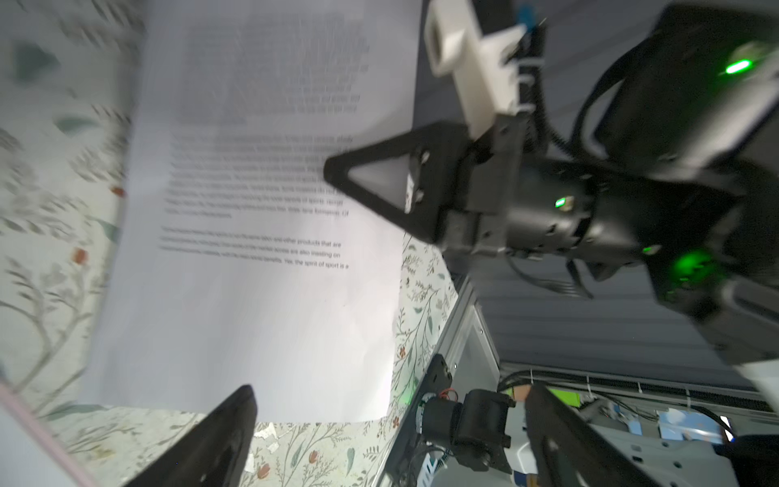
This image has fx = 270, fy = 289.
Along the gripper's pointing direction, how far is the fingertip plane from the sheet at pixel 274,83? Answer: 16.0cm
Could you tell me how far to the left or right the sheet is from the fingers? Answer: left by 7.9cm
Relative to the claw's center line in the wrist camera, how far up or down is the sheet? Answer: up by 9.6cm
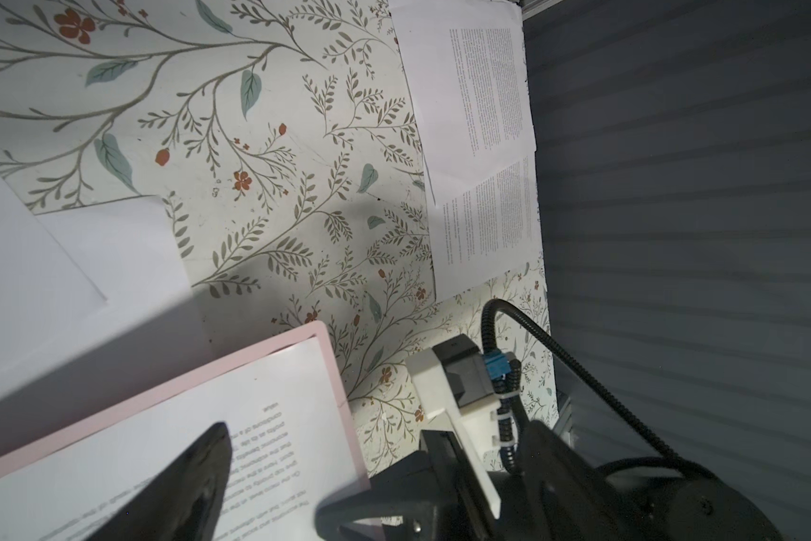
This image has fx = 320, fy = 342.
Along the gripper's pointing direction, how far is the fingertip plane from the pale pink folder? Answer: 3.2cm
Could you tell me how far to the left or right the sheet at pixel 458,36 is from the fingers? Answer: right by 10.9cm
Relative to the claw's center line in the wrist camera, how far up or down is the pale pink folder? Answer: down by 6.0cm
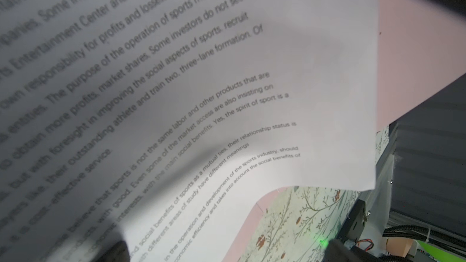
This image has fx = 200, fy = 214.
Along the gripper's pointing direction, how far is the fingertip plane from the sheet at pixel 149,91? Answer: 2.7cm
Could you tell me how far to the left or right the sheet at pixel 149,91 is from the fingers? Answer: left by 3.3cm
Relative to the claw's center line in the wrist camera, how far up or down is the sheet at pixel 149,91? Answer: up by 6.5cm
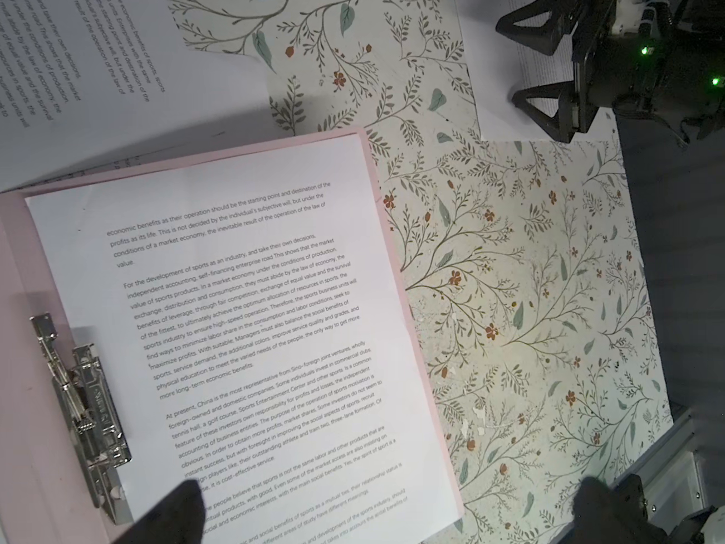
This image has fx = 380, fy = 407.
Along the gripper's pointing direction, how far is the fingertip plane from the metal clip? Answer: 11.3cm
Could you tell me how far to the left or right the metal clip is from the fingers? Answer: left by 18.2cm
